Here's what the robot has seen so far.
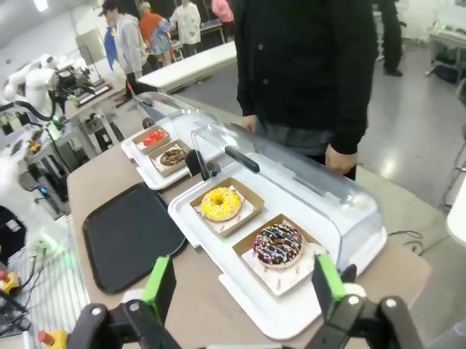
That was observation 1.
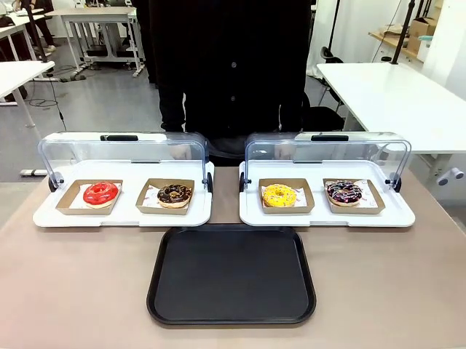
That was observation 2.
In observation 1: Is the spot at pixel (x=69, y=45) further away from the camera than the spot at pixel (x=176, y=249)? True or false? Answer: True.
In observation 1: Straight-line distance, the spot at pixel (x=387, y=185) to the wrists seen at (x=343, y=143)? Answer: 124 centimeters.
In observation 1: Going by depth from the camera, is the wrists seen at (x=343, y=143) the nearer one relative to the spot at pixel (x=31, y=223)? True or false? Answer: True.
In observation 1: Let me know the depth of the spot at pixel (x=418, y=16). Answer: 307 centimeters.
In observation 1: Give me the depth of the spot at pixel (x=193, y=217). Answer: 63 centimeters.
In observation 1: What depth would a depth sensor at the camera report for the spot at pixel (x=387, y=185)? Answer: 160 centimeters.
